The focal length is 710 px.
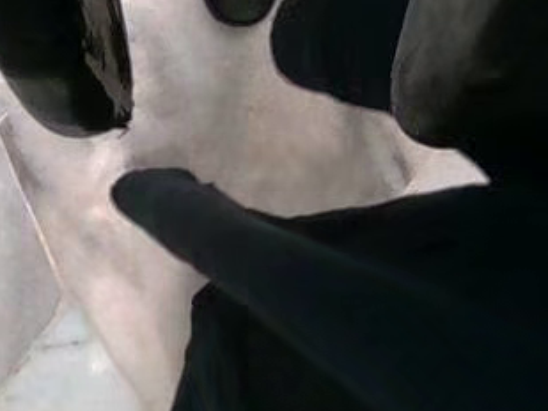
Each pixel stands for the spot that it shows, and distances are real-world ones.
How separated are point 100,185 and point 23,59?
528 millimetres

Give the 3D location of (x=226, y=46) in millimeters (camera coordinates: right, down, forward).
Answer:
(-40, -133, 579)

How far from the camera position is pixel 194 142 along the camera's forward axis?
58.6cm

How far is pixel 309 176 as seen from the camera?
598 mm

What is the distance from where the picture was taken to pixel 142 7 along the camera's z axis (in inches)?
22.30

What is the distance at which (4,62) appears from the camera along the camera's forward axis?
0.07 m

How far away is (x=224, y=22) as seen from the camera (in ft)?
1.88

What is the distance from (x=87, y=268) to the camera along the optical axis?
0.59 m

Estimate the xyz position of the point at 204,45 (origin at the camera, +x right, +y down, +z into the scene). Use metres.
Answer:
(-0.057, -0.134, 0.576)

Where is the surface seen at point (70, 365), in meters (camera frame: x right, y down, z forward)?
(-0.175, 0.137, 0.600)

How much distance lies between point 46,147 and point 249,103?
0.565ft

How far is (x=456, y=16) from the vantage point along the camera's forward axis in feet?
0.26

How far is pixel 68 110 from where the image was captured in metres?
0.09

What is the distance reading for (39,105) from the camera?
83mm

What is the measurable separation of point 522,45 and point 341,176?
1.728 feet
